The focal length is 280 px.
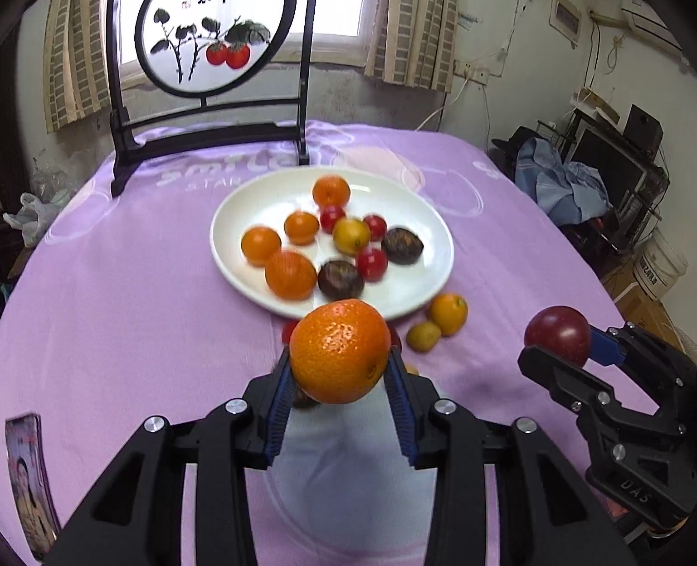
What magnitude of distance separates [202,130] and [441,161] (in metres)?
0.454

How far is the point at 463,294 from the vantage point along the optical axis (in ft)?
0.932

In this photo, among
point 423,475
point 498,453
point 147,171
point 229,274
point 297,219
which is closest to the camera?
point 498,453

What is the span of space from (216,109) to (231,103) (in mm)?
29

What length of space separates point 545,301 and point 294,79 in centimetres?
106.0

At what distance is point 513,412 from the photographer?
0.196 metres

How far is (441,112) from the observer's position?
39.69 inches

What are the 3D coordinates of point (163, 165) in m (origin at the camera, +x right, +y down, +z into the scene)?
(-0.344, -0.222, 0.403)

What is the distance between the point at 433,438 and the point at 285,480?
0.449 ft

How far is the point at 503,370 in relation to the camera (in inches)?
8.91

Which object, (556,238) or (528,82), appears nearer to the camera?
(556,238)

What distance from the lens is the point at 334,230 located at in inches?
10.84

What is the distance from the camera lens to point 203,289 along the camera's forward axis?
0.242 meters

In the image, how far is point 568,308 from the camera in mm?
111

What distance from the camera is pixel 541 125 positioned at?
1023mm

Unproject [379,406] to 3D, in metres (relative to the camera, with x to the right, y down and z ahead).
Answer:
(0.024, 0.093, 0.195)

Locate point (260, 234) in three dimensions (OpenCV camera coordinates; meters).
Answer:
(-0.080, -0.045, 0.245)

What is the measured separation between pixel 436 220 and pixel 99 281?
404 millimetres

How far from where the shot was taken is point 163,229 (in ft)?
0.945

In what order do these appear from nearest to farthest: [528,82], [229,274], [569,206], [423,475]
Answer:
[423,475] < [229,274] < [569,206] < [528,82]

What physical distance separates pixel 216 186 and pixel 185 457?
0.380m

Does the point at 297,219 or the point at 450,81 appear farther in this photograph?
the point at 450,81
